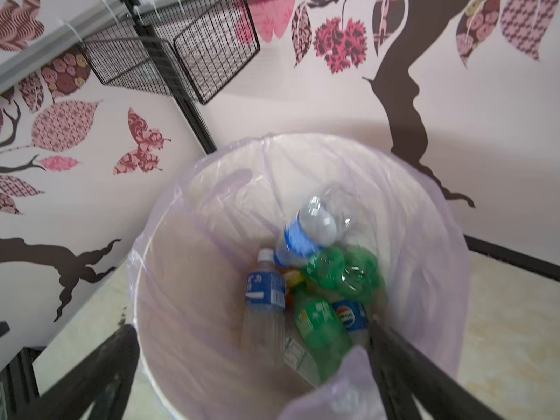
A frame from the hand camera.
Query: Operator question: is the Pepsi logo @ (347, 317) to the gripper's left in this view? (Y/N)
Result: N
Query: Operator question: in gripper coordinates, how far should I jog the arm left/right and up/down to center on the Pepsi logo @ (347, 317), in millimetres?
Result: right by 144mm, down by 215mm
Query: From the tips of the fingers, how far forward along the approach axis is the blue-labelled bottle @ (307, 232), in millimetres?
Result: 234mm
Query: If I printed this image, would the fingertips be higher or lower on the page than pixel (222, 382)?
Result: higher
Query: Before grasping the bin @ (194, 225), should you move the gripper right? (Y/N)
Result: N
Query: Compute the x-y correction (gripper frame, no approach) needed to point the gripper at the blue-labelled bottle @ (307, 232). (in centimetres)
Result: right by 8.8cm, down by 11.5cm
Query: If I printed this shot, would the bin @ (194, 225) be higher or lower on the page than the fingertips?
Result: higher
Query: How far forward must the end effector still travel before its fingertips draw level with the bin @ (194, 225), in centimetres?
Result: 19.3cm
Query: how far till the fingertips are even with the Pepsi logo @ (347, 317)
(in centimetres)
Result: 17.4cm
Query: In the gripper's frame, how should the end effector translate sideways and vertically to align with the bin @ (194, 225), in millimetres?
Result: left by 69mm, down by 75mm
